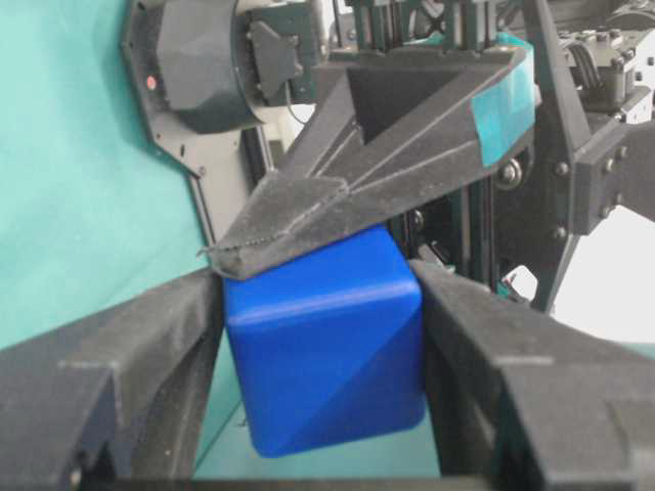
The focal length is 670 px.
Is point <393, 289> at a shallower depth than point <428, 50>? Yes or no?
yes

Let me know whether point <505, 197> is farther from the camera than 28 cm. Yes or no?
no

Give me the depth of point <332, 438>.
13.9 cm

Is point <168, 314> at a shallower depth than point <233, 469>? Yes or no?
yes

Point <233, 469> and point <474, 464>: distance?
57.2 cm

